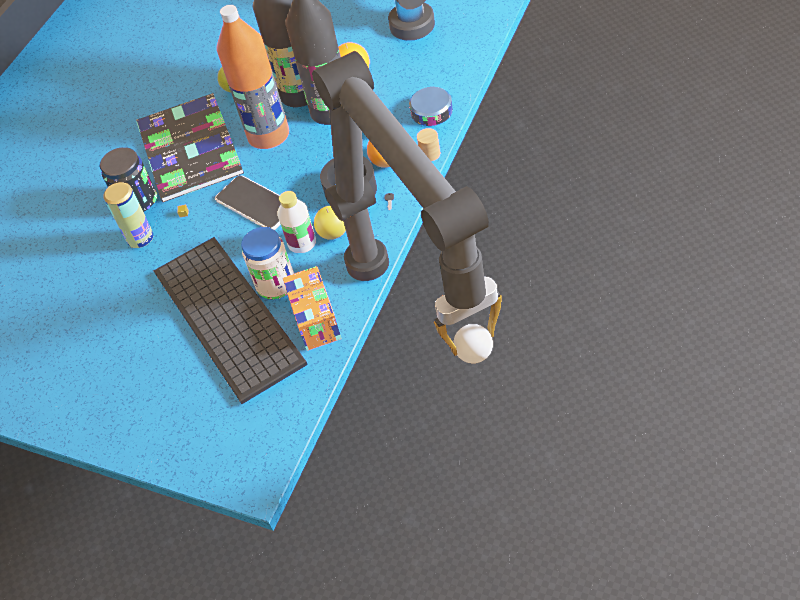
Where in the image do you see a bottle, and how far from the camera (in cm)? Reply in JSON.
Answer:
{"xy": [251, 81], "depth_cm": 202.5}

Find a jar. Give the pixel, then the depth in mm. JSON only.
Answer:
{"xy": [266, 261], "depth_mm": 1842}

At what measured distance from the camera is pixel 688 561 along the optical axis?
2.267 m

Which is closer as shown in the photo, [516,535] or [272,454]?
[272,454]

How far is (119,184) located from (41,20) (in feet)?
2.527

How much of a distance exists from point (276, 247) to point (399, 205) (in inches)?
11.60

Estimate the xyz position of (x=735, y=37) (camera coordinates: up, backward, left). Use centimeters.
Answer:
(78.5, -320.9, -100.3)

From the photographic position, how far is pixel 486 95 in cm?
320.5

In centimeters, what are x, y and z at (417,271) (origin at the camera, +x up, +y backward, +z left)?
(7.5, -283.7, -4.6)

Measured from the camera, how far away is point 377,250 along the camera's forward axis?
191.8 centimetres

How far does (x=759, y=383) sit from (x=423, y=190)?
142.9cm

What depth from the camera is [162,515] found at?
250.3 centimetres

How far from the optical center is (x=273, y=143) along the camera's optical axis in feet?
7.077

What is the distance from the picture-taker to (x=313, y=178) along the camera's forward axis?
209.7 centimetres

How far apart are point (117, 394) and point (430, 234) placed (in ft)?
2.458

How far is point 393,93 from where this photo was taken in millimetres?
2213

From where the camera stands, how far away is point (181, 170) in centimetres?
214.4

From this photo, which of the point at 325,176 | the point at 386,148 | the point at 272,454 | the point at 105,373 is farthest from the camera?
the point at 325,176

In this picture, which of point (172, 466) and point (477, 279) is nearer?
point (477, 279)
